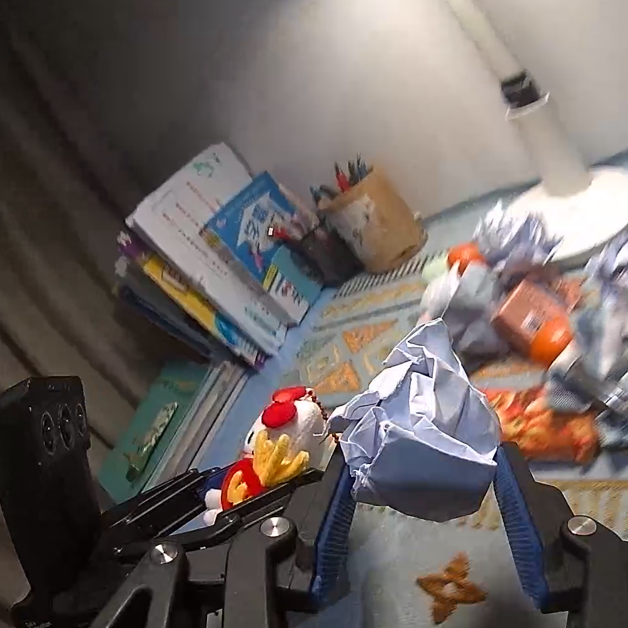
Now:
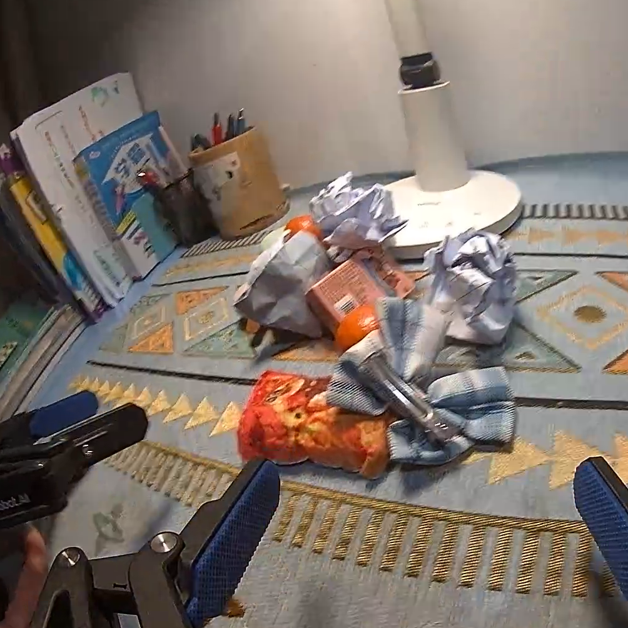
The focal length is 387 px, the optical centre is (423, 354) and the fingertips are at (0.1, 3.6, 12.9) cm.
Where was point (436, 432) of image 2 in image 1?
out of view
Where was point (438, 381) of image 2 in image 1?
[626, 375]
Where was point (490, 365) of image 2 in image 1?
out of view
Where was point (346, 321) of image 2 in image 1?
[538, 337]
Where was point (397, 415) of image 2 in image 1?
[599, 409]
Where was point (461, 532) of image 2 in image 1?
out of view
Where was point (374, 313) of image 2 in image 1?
[565, 327]
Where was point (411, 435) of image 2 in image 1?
[613, 423]
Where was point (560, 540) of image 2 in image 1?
out of view
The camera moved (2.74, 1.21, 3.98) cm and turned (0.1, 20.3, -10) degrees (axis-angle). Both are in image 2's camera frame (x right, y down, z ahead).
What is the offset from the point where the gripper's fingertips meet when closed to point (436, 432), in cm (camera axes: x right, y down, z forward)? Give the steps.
In image 1: out of view, so can't triangulate
Depth ≈ 15.8 cm
Right of the camera = (x - centre x) · depth / focal length = (436 - 423) · 15.8 / 387 = 0.5 cm
Down from the camera = (y - centre y) · depth / focal length = (432 - 354) · 15.8 / 387 = 3.2 cm
From the fingertips = (right, down, depth) - fingertips = (0.5, 3.2, 15.8) - (0.1, 3.6, 12.9) = (0.4, -0.4, 2.9) cm
Would the fingertips close on that exact spot? no
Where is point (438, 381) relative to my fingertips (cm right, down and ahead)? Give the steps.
In image 1: (626, 375)
Lens distortion: too large to triangulate
Depth ≈ 17.2 cm
Right of the camera = (x - centre x) · depth / focal length = (438 - 423) · 17.2 / 387 = 0.7 cm
Down from the camera = (y - centre y) · depth / focal length = (381 - 354) · 17.2 / 387 = 1.2 cm
From the fingertips = (right, down, depth) - fingertips = (0.7, 1.2, 17.2) - (0.1, 3.6, 12.9) = (0.6, -2.4, 4.3) cm
Would the fingertips close on that exact spot? no
